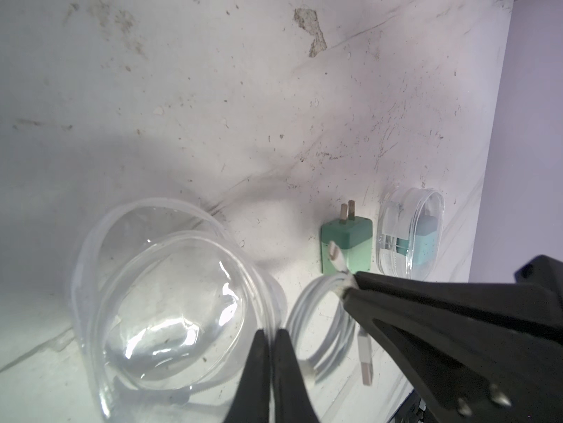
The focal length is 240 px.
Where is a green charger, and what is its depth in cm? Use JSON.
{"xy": [348, 230], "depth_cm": 18.7}
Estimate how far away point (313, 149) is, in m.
0.18
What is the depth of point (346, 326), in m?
0.13
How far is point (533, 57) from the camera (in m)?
0.51
